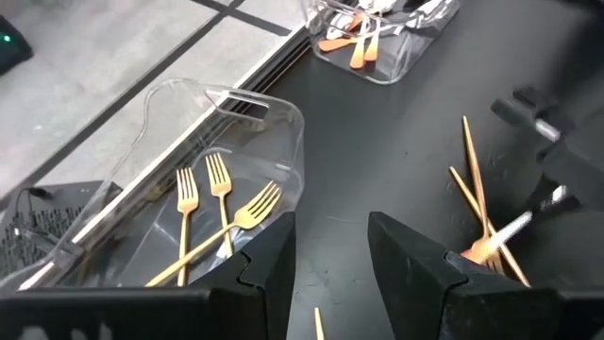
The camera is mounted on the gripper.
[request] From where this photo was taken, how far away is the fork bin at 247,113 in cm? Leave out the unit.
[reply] 42.0
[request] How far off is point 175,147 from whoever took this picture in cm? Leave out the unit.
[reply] 37.6
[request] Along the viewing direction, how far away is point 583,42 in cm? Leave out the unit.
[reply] 41.1
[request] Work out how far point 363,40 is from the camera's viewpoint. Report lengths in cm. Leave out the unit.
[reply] 45.1
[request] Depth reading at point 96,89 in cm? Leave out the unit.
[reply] 175.5
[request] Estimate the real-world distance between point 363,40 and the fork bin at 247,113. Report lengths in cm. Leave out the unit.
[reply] 20.4
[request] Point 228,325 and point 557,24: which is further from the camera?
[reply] point 557,24
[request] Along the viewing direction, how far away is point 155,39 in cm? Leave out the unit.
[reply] 191.4
